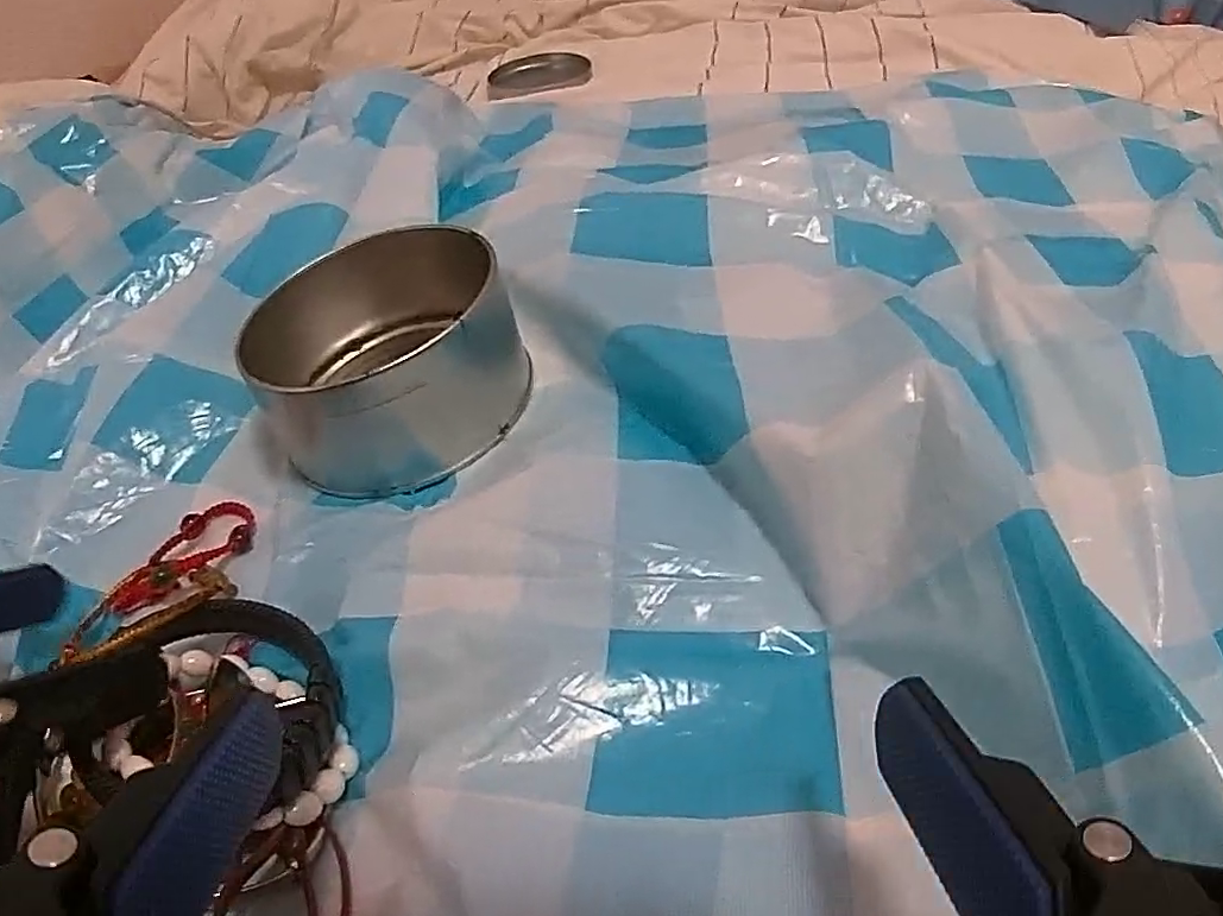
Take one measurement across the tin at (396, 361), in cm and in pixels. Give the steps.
Real span ≈ 8.9 cm
Edge pixels: (266, 418), (513, 312)
Apparent span = √((513 - 266)² + (418 - 312)²) = 269 px
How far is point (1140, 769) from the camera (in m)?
0.10
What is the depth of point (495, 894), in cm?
13.1
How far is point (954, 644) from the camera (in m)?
0.14
